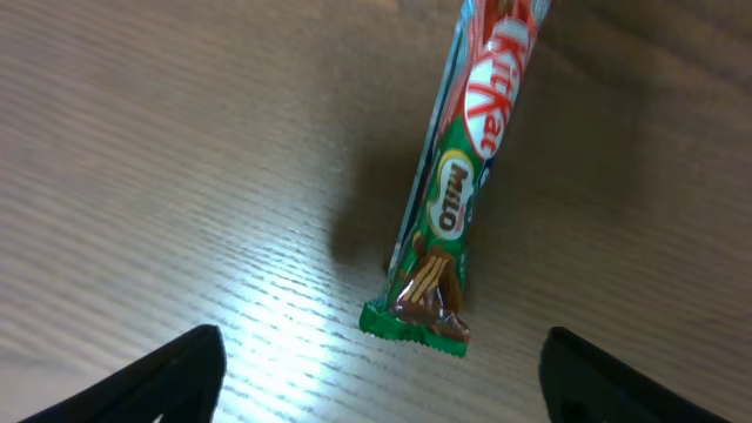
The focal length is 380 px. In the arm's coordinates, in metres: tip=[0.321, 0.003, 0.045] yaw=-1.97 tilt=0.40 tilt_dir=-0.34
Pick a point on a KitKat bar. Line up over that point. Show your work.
KitKat bar: pixel (414, 311)
Spot straight below the gripper: (378, 306)
Offset right in the picture ≈ 0.011 m
Offset up in the picture ≈ -0.001 m
Picture right, in the arm's axes = (cos(yaw), sin(yaw)) = (cos(-1.97), sin(-1.97)) = (-0.389, -0.921)
Picture up, in the arm's axes = (-sin(yaw), cos(yaw)) = (0.921, -0.389)
Move = offset right * picture right + offset up * picture up = 0.011 * (-0.389, -0.921) + (-0.001) * (0.921, -0.389) = (-0.005, -0.010) m
Goal = tip + move = (0.321, 0.003) + (-0.005, -0.010) = (0.316, -0.007) m
Distance to move = sqrt((-0.005)^2 + (-0.010)^2) = 0.011 m
Lined up before the move (within 0.02 m)? 0.011 < 0.02, so yes
